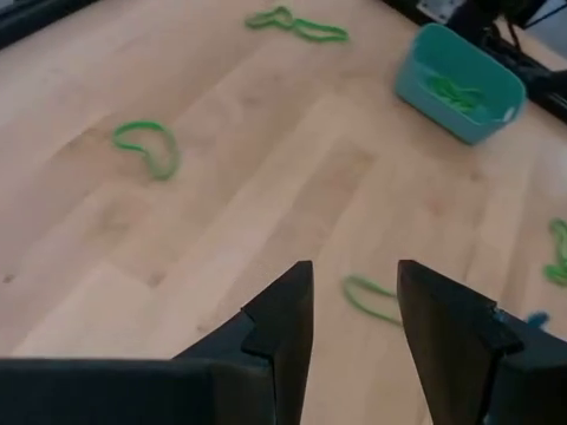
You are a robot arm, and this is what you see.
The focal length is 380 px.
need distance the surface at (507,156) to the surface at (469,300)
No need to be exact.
~0.49 metres
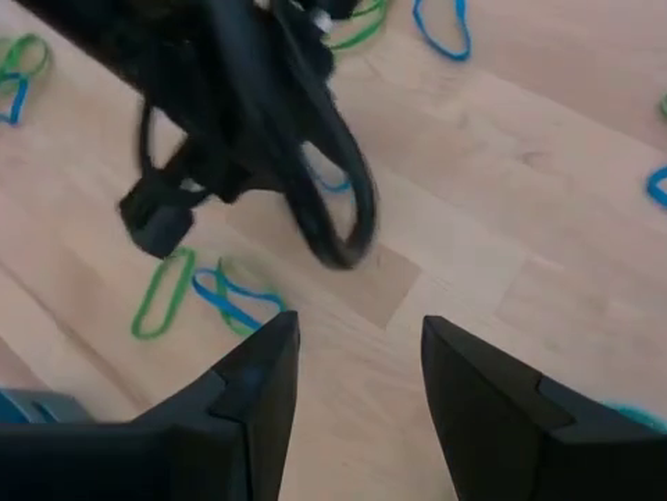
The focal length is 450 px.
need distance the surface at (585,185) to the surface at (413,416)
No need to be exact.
~0.18 metres
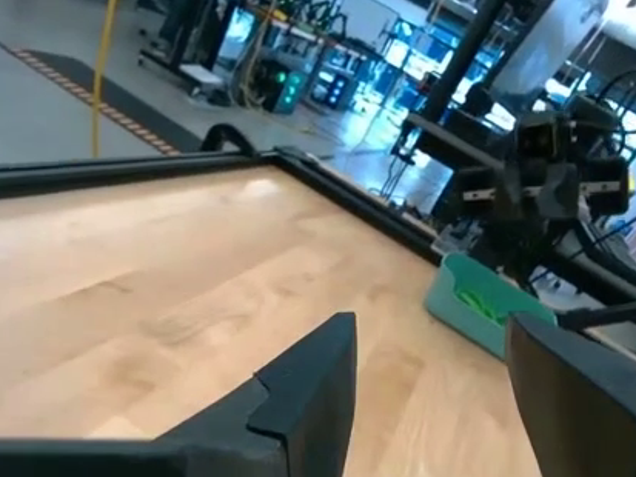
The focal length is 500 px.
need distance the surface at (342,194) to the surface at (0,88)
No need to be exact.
~2.82 metres
